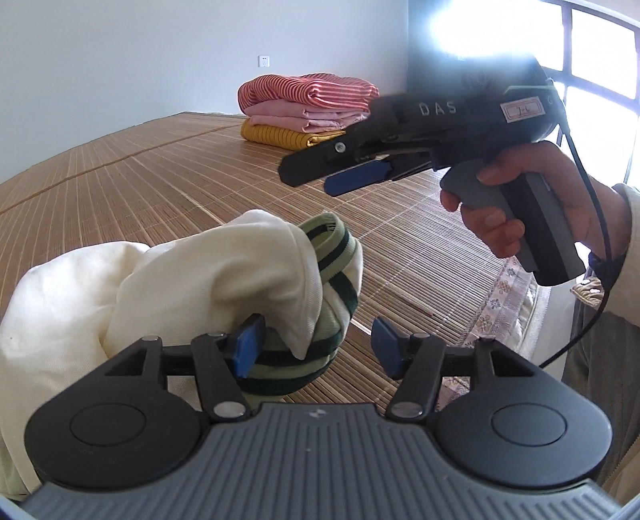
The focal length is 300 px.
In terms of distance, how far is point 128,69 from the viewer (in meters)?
1.146

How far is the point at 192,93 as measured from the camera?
1484mm

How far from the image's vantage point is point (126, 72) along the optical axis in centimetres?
114.2

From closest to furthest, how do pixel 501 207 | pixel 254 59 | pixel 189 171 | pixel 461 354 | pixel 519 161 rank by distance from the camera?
pixel 461 354 < pixel 519 161 < pixel 501 207 < pixel 189 171 < pixel 254 59

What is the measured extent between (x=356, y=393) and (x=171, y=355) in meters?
0.121

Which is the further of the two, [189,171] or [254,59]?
[254,59]

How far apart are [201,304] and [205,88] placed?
6.073ft

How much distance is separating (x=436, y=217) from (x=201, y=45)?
1.772 m

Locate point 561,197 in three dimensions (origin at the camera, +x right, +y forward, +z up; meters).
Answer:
(0.162, 0.149, 0.036)

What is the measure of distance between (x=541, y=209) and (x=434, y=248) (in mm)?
151

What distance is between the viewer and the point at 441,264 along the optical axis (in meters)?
0.276

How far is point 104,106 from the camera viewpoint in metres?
1.144

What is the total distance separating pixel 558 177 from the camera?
0.144m

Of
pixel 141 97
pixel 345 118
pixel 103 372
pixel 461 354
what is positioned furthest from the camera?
pixel 141 97

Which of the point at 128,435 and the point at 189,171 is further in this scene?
the point at 189,171

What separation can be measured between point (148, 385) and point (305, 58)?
92.00 inches

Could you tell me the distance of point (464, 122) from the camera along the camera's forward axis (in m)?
0.142

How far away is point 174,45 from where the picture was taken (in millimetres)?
1257

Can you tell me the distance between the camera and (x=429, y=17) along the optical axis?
2249 millimetres

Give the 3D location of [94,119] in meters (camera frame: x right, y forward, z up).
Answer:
(-1.198, 1.135, 0.702)

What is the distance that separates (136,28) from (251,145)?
135.7cm

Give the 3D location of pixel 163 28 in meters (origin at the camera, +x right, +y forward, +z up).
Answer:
(-0.877, 1.153, 1.258)
